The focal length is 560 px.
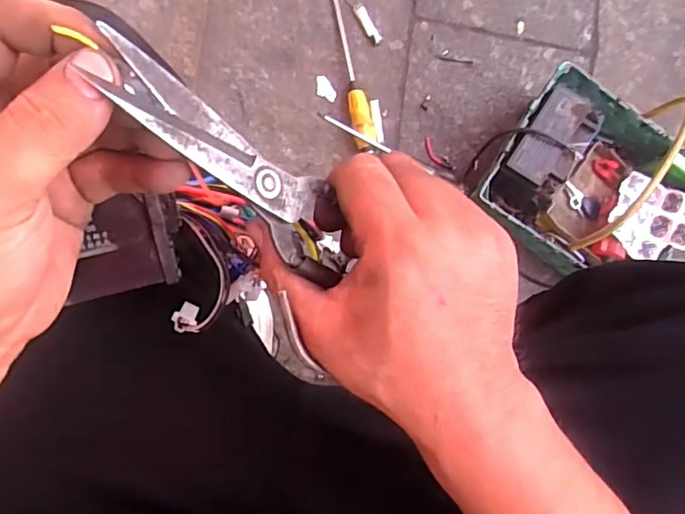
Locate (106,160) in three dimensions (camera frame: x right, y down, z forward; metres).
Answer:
(-0.102, -0.042, 0.241)

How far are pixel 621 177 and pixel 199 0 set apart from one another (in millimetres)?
678

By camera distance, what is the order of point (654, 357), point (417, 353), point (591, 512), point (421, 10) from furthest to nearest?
point (421, 10), point (654, 357), point (591, 512), point (417, 353)

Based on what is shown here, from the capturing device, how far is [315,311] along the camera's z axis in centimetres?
26.1

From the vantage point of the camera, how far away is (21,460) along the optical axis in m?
0.36

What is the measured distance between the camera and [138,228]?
0.976ft

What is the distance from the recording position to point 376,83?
0.85m

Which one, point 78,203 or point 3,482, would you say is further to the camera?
point 3,482

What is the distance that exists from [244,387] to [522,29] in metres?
0.77

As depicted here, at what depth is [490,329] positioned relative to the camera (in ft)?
0.85

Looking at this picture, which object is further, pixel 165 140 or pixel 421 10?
pixel 421 10

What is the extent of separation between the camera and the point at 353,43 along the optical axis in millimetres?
845

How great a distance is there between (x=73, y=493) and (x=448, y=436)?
0.26m

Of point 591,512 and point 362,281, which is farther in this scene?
point 591,512

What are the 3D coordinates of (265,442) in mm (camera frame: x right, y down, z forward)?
(-51, 124, 373)

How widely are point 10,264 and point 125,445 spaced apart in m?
0.23

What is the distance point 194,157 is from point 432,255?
4.19 inches

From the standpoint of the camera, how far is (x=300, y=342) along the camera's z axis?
0.863 ft

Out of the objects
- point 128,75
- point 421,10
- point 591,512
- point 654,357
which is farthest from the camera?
point 421,10

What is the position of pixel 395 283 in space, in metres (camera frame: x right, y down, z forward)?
(0.023, 0.011, 0.239)

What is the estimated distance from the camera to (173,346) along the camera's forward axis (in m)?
0.39

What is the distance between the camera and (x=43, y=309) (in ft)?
0.78

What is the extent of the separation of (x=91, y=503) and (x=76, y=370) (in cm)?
8.7
